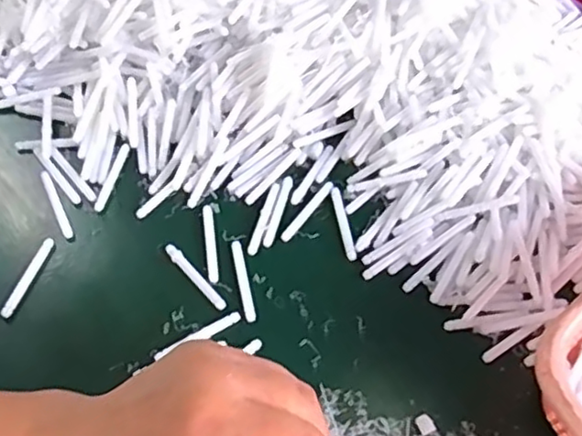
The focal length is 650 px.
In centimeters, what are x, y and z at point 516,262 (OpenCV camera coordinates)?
(15.7, 3.1, 44.7)

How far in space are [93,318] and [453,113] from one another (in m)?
0.294

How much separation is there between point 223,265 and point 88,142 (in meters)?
0.141

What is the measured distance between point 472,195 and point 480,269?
57mm

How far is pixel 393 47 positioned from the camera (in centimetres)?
51.0

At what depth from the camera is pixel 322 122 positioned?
1.643 feet

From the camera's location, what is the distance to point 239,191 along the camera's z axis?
473 millimetres

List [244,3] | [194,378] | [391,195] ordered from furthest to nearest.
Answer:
[244,3]
[391,195]
[194,378]

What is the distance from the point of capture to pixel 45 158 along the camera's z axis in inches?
18.73

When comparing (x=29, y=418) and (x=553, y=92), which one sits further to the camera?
(x=553, y=92)

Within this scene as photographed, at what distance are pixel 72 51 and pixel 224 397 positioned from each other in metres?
0.355

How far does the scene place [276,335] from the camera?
0.419m

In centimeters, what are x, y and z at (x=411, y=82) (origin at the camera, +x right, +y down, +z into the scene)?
(9.3, -10.5, 50.1)

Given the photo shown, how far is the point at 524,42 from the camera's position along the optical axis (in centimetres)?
50.8

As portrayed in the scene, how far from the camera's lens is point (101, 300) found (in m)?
0.427

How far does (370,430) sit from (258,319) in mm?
99

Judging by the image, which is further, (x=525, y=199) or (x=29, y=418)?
(x=525, y=199)

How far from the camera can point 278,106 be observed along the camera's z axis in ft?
1.620

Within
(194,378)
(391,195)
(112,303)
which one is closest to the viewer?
(194,378)

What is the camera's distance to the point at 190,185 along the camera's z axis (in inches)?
18.61

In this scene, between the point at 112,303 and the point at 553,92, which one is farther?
the point at 553,92

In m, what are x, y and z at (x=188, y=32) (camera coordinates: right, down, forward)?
(-0.082, -0.148, 0.515)
